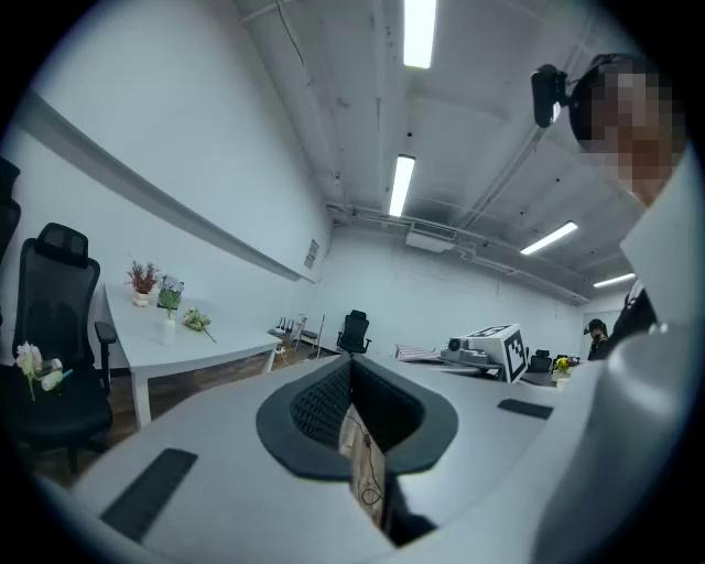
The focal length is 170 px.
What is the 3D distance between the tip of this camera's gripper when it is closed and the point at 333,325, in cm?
353.9

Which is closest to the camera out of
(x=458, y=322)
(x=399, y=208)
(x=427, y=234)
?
(x=399, y=208)

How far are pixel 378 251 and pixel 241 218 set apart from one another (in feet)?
9.687

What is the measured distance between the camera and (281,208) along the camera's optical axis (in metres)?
2.031

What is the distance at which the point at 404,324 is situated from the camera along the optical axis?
3.376 metres

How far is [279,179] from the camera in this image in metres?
1.811

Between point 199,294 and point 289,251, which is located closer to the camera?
point 199,294

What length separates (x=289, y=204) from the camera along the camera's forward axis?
7.117ft

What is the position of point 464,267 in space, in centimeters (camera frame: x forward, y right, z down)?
(352.0, 273.7, -24.2)

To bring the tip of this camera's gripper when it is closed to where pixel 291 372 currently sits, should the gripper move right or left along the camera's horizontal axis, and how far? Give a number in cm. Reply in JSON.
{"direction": "left", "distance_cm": 4.0}

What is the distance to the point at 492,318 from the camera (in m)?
3.156

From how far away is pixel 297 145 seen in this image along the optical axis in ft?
6.277

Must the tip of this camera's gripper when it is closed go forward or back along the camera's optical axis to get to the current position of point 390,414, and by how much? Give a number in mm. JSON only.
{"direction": "back", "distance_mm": 40}

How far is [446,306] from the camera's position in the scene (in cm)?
336.3

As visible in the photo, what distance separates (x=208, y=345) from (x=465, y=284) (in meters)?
4.391

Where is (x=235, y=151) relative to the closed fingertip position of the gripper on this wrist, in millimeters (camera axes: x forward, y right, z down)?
(1003, -1059, -1206)

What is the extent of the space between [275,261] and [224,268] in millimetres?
757

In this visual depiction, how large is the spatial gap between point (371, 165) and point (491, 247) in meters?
3.287

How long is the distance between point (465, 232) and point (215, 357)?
3577 mm

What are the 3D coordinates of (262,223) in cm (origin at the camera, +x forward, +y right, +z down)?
(178.0, -103.4, -64.1)

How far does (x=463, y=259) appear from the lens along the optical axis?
3.564 metres

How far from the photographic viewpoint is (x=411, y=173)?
1719 mm

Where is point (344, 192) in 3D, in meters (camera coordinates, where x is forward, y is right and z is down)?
(2.853, -0.110, -1.566)

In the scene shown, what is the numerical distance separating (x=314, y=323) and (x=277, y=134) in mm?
3372

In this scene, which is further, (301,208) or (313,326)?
(313,326)

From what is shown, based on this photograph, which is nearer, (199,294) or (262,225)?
(199,294)

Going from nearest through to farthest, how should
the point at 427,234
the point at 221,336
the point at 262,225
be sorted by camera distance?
1. the point at 221,336
2. the point at 262,225
3. the point at 427,234
